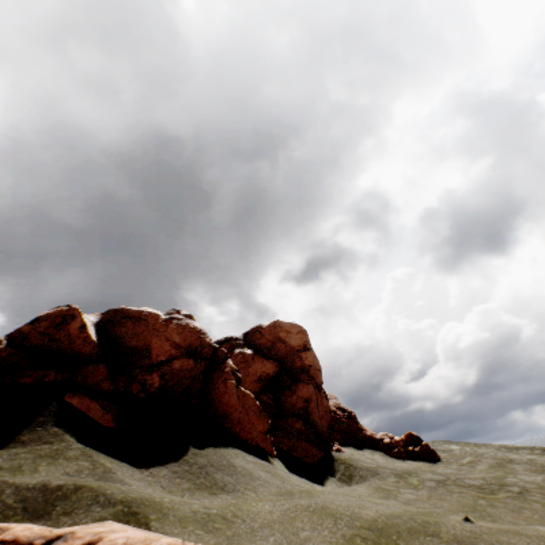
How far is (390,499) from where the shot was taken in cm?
1380

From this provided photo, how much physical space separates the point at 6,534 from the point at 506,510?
1568cm

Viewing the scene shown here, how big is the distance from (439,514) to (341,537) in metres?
4.16

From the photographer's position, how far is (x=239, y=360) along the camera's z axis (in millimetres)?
23845

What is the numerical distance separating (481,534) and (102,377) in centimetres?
1098

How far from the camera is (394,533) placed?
7.67 metres

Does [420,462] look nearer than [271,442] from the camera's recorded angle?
No

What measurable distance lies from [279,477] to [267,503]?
347 centimetres

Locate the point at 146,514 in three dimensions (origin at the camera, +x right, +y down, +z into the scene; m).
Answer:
(-2.16, 4.20, 7.10)

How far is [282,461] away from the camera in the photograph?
16.4 metres

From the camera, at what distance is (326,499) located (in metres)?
10.1

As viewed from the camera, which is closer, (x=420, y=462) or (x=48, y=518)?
(x=48, y=518)

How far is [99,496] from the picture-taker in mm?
7555

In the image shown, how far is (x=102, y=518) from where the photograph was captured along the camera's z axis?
273 inches

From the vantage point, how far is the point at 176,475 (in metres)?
10.3

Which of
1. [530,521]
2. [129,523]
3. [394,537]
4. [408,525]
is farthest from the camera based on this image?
[530,521]

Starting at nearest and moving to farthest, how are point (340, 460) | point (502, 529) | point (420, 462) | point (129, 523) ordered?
point (129, 523) → point (502, 529) → point (340, 460) → point (420, 462)

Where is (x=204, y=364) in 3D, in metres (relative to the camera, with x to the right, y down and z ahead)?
(-2.45, 3.57, 15.92)

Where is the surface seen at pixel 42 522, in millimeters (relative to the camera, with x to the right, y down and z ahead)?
(-3794, 4209, 6996)

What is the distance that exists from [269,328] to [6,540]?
2083 cm

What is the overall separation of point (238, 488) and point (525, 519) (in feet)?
33.4

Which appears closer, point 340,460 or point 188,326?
point 188,326

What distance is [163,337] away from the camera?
15344mm
